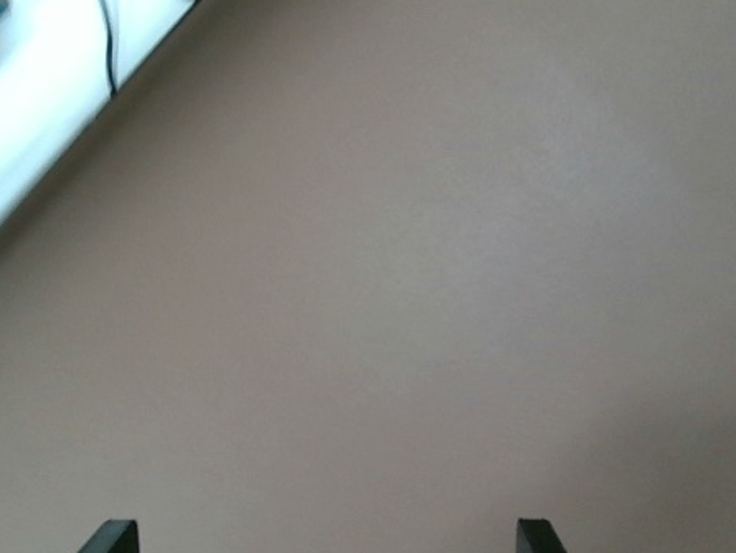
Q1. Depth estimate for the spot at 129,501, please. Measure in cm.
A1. 59.0

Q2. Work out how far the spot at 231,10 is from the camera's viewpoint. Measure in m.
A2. 0.580

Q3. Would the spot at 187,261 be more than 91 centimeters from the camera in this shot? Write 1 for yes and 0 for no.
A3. 0

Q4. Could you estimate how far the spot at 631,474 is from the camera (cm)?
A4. 46.2

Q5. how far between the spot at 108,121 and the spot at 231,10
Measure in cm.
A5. 16.0

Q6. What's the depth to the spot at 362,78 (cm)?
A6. 53.9

